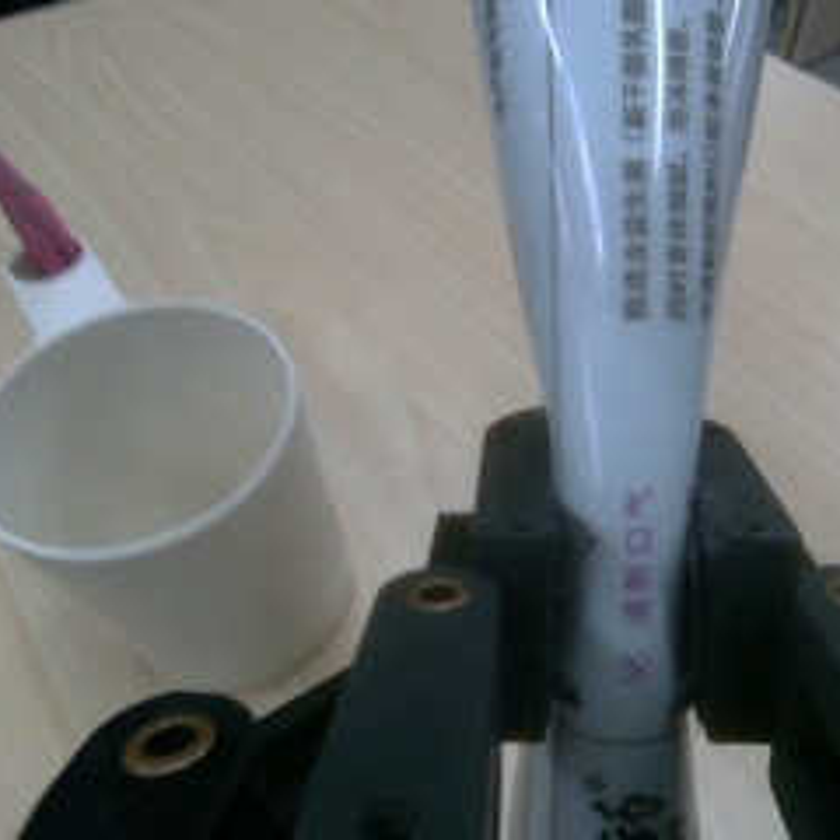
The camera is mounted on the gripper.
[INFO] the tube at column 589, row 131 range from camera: 72 mm
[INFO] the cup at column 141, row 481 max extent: 114 mm
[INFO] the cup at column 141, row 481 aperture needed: 76 mm
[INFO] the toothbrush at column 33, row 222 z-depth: 204 mm
